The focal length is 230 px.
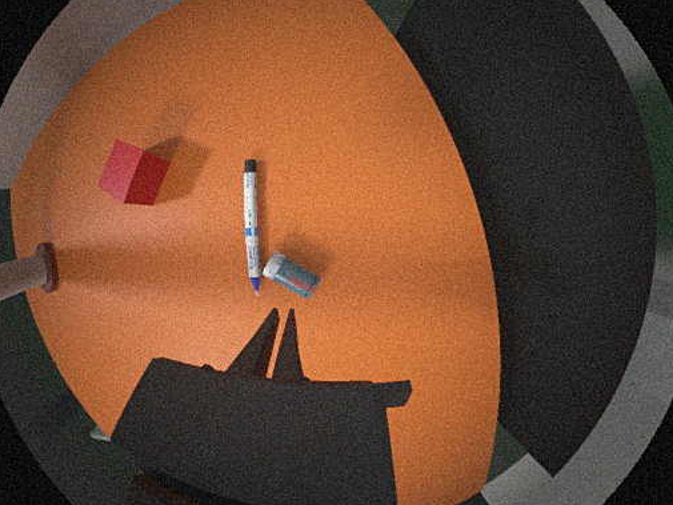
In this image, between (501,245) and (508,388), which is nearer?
(501,245)

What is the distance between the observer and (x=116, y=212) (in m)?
0.187

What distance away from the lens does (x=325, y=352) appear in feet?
0.796

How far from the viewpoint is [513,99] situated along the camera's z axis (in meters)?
0.289

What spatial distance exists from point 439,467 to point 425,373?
14.39 inches

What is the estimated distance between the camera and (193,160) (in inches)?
7.75

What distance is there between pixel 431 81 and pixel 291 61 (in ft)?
1.678

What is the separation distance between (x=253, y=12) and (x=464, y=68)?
468 millimetres

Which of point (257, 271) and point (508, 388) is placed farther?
point (508, 388)

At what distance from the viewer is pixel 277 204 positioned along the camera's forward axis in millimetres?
216

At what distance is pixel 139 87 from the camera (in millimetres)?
165

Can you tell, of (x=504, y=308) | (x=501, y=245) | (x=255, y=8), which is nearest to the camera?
(x=255, y=8)

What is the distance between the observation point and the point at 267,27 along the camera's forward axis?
7.08 inches

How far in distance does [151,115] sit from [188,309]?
0.803 feet

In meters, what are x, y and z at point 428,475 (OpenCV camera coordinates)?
(0.221, 0.538, 0.329)

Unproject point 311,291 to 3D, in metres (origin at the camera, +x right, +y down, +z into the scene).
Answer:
(-0.023, 0.035, 0.205)

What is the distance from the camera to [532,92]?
0.238 meters
